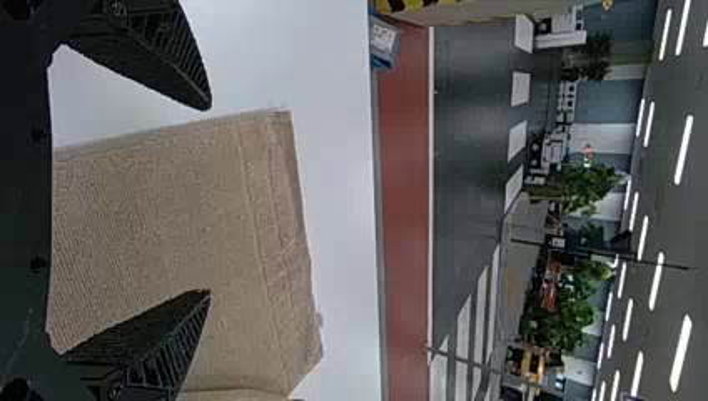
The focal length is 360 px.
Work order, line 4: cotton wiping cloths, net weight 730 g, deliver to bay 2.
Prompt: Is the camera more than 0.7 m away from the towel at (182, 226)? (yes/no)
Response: no

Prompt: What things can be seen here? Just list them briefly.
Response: Gripper fingers, tan cloth, white table, road-like floor with white markings, plants, poles, ceiling lights

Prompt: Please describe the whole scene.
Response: A black two-fingered gripper is held over a tan cloth lying on a white surface. Beyond the surface is a large indoor space, seen sideways, with a red strip, a dark road-like floor with white markings, and green plants. Rows of bright strip lights run along the ceiling.

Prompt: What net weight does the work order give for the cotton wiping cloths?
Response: The work order gives a net weight of 730 g.

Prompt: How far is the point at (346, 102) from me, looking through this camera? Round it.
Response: roughly 0.5 m

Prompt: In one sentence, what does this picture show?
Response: It shows a black gripper above a tan cloth on a white tabletop, with an indoor area made to look like a street in the background.

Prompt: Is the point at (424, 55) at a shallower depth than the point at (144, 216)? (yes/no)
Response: no

